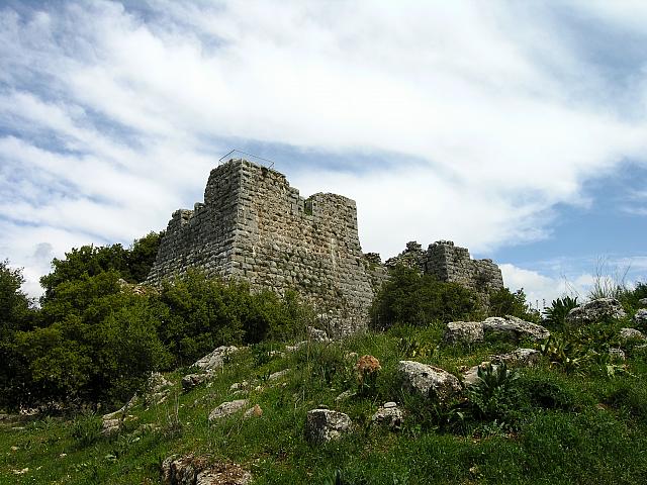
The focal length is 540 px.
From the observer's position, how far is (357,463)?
628cm

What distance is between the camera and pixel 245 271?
1739cm

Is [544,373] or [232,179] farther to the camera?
[232,179]

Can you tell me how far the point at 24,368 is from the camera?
15648mm

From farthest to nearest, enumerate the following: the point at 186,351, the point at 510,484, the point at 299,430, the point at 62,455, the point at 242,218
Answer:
the point at 242,218 → the point at 186,351 → the point at 62,455 → the point at 299,430 → the point at 510,484

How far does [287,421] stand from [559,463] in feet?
11.8

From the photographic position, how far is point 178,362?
49.6 ft

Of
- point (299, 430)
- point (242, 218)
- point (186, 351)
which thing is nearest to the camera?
point (299, 430)

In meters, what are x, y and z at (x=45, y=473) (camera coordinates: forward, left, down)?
(9.29, 4.78, 3.98)

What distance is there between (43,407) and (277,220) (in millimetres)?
9545

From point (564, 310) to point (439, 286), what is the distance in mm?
8137

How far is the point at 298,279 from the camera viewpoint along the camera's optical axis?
19.2 m

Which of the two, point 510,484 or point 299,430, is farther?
point 299,430

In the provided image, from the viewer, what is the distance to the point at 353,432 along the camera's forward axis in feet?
22.9

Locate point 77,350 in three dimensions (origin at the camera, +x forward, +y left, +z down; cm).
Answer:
(1398, 638, 279)

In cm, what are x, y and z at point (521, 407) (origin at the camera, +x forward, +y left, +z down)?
(707, -259, 217)

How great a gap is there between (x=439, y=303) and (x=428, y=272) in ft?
20.5

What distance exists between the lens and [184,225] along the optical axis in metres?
20.4

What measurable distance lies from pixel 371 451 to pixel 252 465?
1514 mm

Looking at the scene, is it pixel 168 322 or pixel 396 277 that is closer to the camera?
pixel 168 322

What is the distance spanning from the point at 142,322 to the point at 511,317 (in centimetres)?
828

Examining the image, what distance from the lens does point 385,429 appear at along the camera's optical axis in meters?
7.11

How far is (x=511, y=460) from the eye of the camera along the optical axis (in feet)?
19.7
